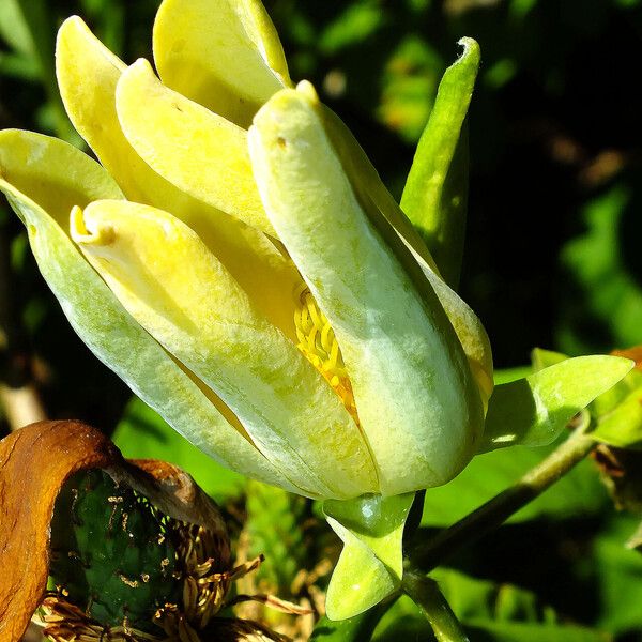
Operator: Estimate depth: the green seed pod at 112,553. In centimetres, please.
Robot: Approx. 23.6 centimetres.
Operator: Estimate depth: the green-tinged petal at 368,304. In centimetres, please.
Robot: Approx. 20.8 centimetres.
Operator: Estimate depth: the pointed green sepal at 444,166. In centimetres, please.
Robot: Approx. 22.9 centimetres.
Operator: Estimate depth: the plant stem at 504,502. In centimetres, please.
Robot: Approx. 25.3 centimetres.
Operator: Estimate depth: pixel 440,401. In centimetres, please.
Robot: Approx. 21.5 centimetres.
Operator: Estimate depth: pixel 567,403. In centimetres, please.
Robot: Approx. 22.3 centimetres.
